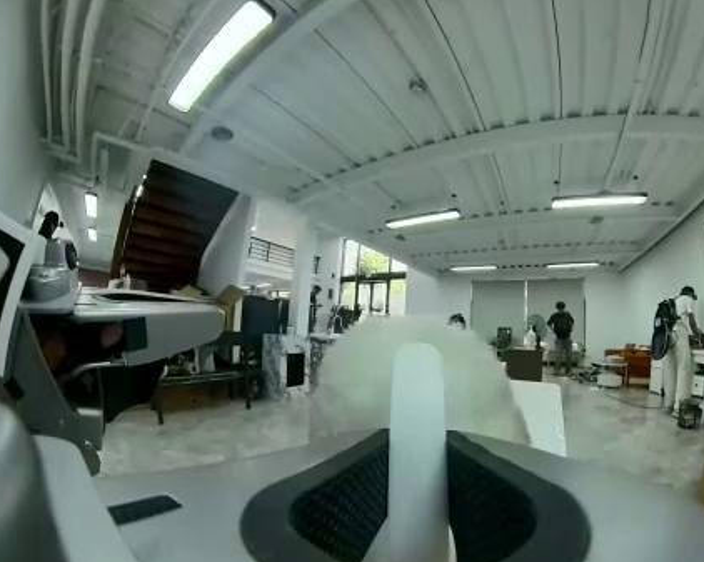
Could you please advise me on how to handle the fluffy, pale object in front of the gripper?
Please grip it gently and lift it slowly, as it looks soft and could be squashed.
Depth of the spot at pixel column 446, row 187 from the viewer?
~10.6 ft
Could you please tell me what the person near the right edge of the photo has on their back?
There is a dark backpack on that person's back.
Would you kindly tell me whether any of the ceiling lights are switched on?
Yes, several of the ceiling lights are on.
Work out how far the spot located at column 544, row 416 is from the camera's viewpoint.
~3.1 ft
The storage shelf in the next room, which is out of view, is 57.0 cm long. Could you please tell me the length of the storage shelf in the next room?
The storage shelf in the next room is 57.0 cm long.
